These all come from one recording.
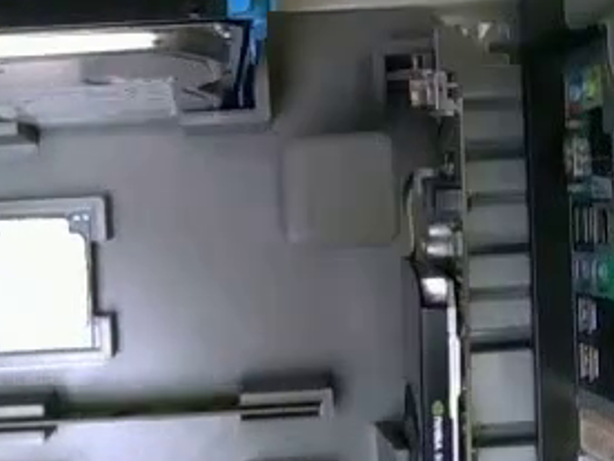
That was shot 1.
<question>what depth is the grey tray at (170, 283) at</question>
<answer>35.4 cm</answer>
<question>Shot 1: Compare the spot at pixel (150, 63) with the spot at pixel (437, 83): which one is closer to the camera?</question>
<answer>the spot at pixel (150, 63)</answer>
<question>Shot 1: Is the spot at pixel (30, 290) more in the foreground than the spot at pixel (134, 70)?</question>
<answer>no</answer>
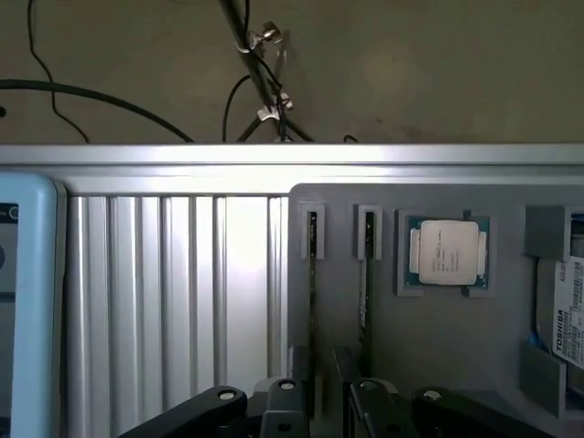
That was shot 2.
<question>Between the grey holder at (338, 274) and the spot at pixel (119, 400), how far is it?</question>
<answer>18.7 cm</answer>
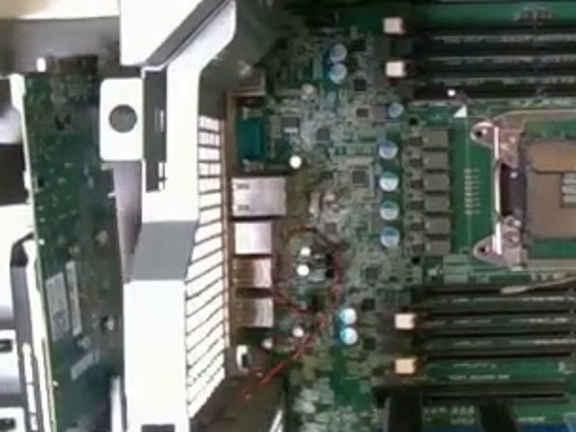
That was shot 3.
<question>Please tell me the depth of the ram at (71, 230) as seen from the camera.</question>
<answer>33.0 cm</answer>
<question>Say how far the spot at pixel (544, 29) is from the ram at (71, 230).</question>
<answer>23.3 cm</answer>
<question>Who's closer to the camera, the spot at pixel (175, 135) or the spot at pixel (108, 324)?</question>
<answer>the spot at pixel (175, 135)</answer>
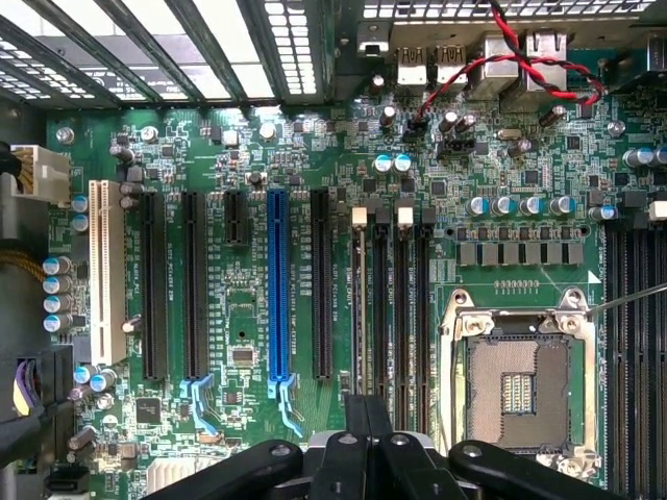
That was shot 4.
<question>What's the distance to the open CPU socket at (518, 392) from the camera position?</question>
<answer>20.0 cm</answer>
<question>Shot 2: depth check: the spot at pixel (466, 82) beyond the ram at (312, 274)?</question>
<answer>yes</answer>
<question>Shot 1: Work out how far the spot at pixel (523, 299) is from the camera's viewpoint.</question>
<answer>37.9 cm</answer>
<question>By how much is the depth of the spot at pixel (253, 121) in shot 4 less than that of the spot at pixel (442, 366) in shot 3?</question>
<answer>15.6 cm</answer>
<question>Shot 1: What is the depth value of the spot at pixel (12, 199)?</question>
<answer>34.5 cm</answer>
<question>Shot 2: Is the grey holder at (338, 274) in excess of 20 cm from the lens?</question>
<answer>yes</answer>
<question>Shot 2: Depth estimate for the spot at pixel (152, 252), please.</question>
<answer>26.1 cm</answer>
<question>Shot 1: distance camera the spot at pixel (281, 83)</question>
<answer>36.1 cm</answer>
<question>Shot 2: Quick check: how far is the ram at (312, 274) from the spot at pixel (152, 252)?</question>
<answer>11.7 cm</answer>
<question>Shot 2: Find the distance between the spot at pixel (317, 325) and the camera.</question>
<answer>24.9 cm</answer>
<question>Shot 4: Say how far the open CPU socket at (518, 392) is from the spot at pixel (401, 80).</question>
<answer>15.9 cm</answer>
